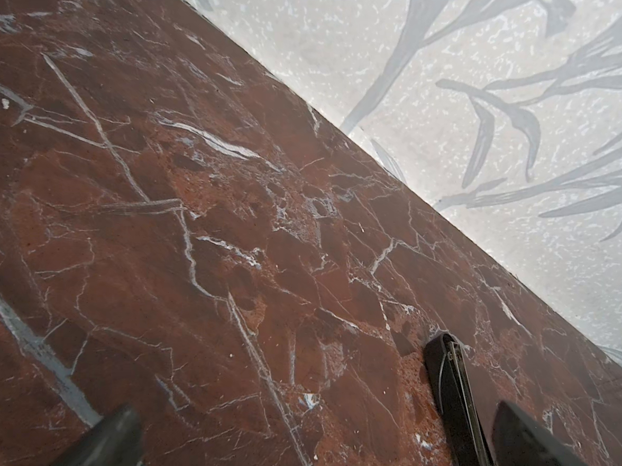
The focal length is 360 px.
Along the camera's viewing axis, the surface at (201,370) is 225 mm out.
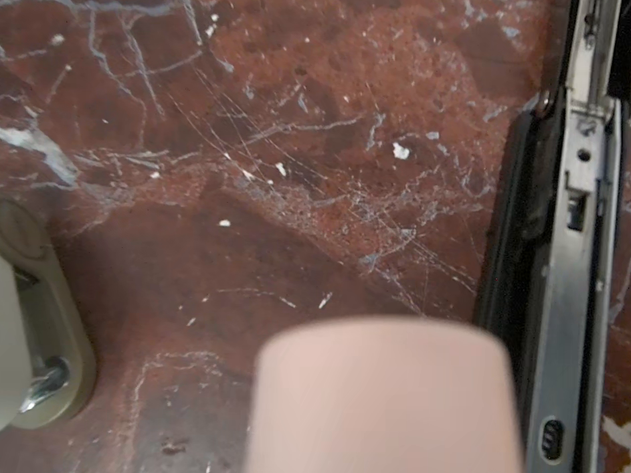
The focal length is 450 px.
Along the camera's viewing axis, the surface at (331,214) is 154 mm out.
